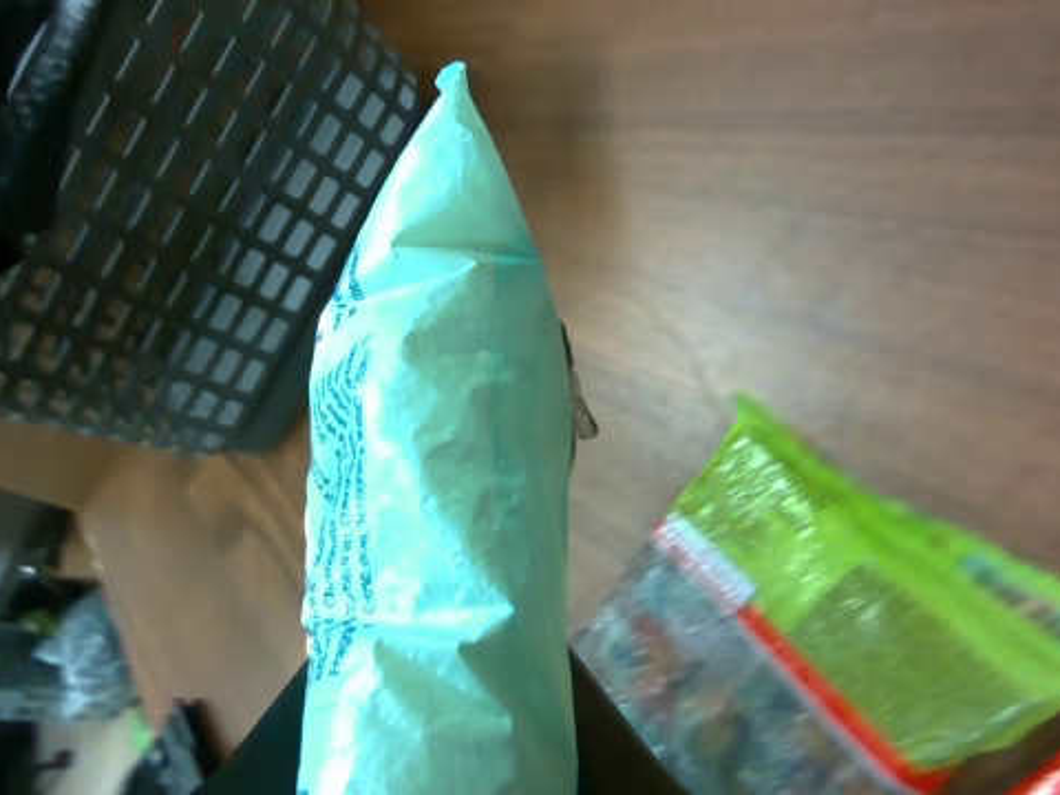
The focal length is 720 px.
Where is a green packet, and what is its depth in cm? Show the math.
Pixel: (948, 637)
Endpoints: (846, 698), (941, 522)
Apparent span = sqrt((941 - 846)^2 + (698 - 522)^2) = 200 px
Real span ≈ 6.6 cm
Distance = focal length * real span / apparent span = 720 * 6.6 / 200 = 23.8 cm
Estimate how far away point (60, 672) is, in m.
2.650
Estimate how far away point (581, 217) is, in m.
0.437
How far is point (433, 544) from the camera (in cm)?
6.1
